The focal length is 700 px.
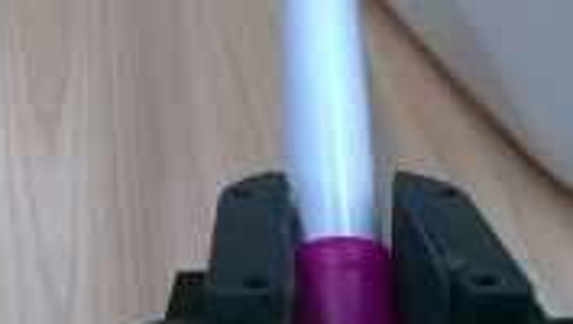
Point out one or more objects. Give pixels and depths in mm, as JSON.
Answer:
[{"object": "marker", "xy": [328, 118], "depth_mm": 124}]

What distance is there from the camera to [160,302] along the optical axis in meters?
0.170

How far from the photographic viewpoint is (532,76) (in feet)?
0.576

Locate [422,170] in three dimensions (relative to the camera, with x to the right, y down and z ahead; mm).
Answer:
(38, 2, 196)

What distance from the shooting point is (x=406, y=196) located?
0.102m

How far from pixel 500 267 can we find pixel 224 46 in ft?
0.467

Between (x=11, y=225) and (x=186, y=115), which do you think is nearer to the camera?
(x=11, y=225)

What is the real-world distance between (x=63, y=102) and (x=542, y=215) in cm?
13.6

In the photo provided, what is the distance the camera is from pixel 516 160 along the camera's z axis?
20.2 centimetres

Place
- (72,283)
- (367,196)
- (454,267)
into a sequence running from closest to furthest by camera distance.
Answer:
(454,267), (367,196), (72,283)

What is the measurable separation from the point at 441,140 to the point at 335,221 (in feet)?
0.330

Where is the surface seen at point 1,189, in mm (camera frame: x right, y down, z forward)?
(-73, 7, 179)

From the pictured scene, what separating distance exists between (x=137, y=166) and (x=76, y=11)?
5.6 cm

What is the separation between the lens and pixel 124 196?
18.3cm

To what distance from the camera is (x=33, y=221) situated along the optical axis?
0.176 meters

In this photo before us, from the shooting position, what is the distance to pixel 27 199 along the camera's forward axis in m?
0.179

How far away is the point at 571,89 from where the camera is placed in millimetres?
167

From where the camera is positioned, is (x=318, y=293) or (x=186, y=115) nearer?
(x=318, y=293)
